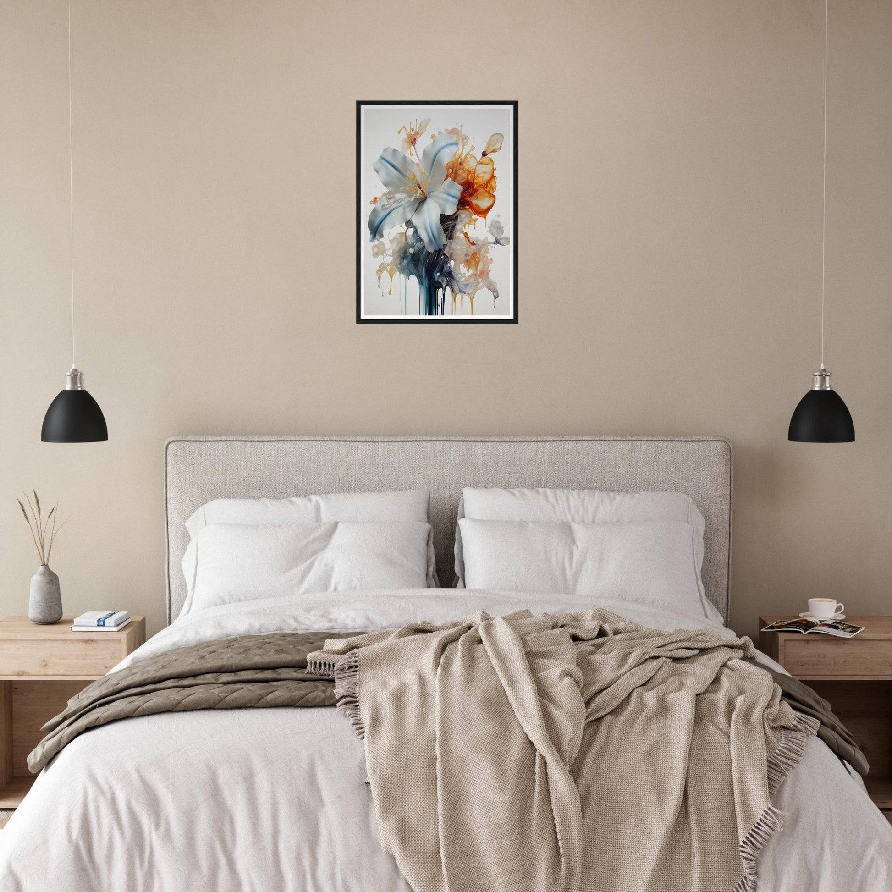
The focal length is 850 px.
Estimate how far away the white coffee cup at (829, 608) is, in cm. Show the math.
Endpoints: (808, 608), (844, 608)
Physical size ≈ 13.4 cm
Apparent size = 844 − 808 = 36 px
Distance = focal length × physical size / apparent size = 850 × 13.4 / 36 = 316.4 cm
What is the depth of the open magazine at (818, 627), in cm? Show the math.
Endpoints: (770, 624), (861, 631)
Physical size ≈ 34.3 cm
Apparent size = √((861 − 770)² + (631 − 624)²) = 91 px
Distance = focal length × physical size / apparent size = 850 × 34.3 / 91 = 320.4 cm
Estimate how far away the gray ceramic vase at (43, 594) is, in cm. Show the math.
Endpoints: (45, 564), (45, 624)
Physical size ≈ 22.6 cm
Apparent size = 624 − 564 = 60 px
Distance = focal length × physical size / apparent size = 850 × 22.6 / 60 = 320.2 cm
